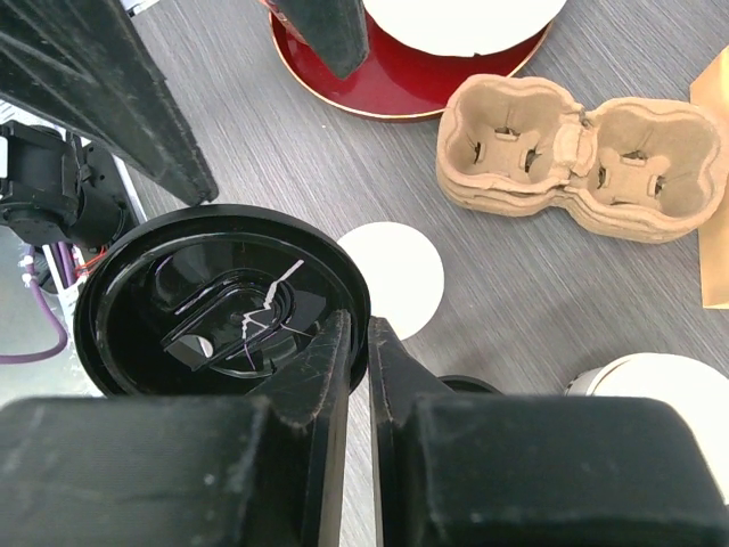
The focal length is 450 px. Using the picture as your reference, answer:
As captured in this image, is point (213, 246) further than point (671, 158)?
No

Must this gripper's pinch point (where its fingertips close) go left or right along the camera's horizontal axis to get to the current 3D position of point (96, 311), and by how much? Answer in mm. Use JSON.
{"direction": "left", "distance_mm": 73}

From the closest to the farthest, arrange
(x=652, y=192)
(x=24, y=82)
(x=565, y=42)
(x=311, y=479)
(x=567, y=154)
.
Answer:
(x=311, y=479) → (x=24, y=82) → (x=567, y=154) → (x=652, y=192) → (x=565, y=42)

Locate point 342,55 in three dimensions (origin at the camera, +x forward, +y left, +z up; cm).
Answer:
(15.4, 0.8, 7.6)

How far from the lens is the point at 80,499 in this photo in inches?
1.18

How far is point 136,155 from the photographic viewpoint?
0.113 metres

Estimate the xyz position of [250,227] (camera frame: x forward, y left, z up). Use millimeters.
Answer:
(123, 32, 13)

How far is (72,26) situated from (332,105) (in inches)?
15.09

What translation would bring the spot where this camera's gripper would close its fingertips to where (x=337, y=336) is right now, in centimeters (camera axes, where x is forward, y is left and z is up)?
(-3.2, 0.5, 0.1)

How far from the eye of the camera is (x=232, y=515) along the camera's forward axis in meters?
0.036

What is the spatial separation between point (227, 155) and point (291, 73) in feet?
0.377

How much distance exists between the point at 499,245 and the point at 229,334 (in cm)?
32.2

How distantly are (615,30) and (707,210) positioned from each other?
22.4 cm

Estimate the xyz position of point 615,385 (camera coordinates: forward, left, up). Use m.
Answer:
(0.262, -0.148, -0.067)

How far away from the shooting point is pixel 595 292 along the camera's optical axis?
394 millimetres

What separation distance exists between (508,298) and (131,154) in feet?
1.156

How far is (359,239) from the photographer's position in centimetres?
32.7

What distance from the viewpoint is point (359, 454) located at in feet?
1.321

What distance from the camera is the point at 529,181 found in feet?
1.263

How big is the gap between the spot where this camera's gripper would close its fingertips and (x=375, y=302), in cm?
16.7

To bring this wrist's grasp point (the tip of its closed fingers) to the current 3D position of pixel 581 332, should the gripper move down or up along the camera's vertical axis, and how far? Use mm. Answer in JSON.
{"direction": "down", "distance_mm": 34}

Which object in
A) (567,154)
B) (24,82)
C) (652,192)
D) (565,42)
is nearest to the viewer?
(24,82)

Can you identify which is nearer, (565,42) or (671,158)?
(671,158)

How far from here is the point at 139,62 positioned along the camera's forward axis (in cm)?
9.2

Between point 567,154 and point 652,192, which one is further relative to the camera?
point 652,192

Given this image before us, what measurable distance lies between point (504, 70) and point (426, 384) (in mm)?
420

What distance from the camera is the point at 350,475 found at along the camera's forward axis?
0.400 metres
